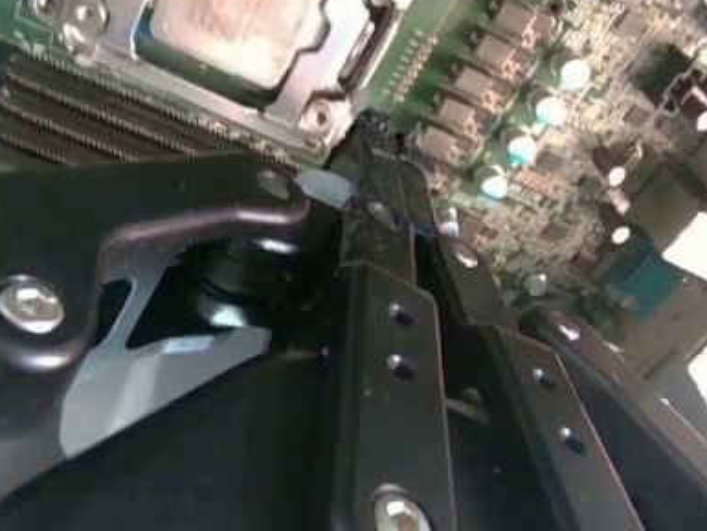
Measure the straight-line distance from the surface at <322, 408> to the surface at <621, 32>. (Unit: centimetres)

~16.4 centimetres

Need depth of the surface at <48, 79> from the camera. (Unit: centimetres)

~20.2 centimetres

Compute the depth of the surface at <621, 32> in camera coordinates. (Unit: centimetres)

~20.0 centimetres

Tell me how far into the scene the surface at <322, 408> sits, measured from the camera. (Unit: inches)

~3.1 inches

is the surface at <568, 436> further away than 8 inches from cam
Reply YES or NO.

NO

